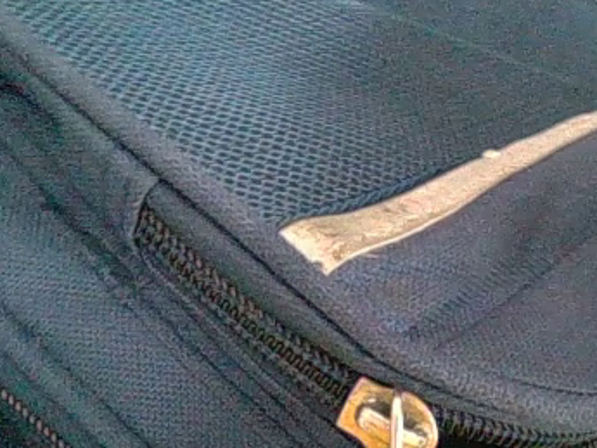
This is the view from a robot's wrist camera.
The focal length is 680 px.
Input: From the viewpoint of this shot, is the spot at (232,220) under 0.24 m away? Yes or no?
Output: Yes
Input: From the viewpoint of this shot, is the spot at (270,191) under 0.07 m away? Yes or no?
Output: No
Input: From the viewpoint of this shot, is the spot at (213,286) under 0.2 m away? Yes or no?
Output: Yes
